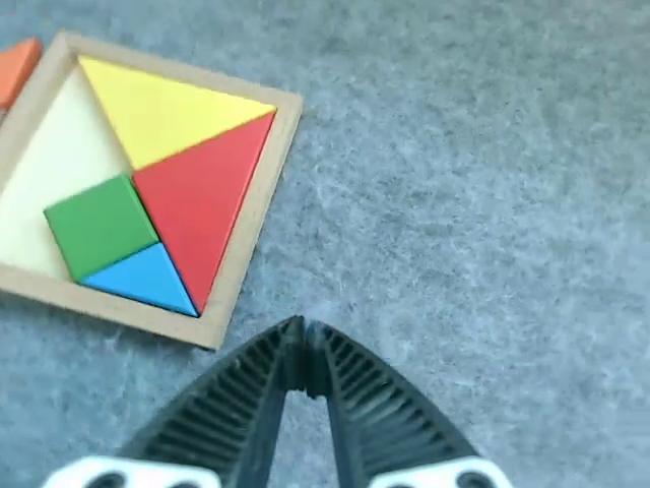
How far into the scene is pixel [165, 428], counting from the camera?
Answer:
Around 3.3in
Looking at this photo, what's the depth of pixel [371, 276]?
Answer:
Around 7.7in
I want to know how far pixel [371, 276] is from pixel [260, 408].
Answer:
Around 4.3in
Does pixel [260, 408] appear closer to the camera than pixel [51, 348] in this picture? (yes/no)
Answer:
Yes
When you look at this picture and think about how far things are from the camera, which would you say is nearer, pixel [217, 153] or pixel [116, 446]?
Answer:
Pixel [116, 446]
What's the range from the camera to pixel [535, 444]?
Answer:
Around 6.9in
